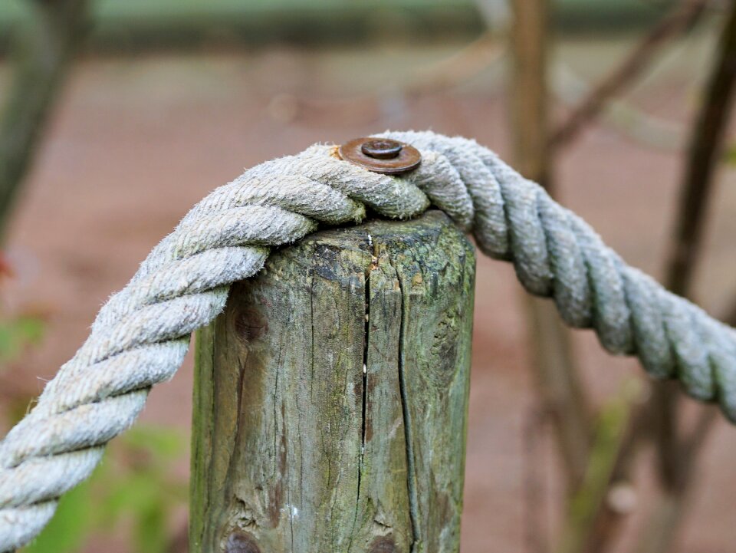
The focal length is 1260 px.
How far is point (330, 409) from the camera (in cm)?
43.5
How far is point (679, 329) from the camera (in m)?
0.55
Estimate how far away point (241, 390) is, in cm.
44.2
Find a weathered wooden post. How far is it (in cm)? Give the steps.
Pixel: (337, 397)
Opposite edges: (268, 551), (427, 213)
Size in the image = sqrt((427 - 268)^2 + (551 - 213)^2) = 374 px
Real size ≈ 13.0 cm
Depth = focal length * real size / size in the image = 1260 * 13.0 / 374 = 43.8 cm
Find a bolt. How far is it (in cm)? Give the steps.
Pixel: (381, 155)
Opposite edges: (337, 149), (421, 160)
Size in the image = sqrt((421 - 337)^2 + (160 - 149)^2) = 85 px
Real size ≈ 3.1 cm
Depth = focal length * real size / size in the image = 1260 * 3.1 / 85 = 46.0 cm
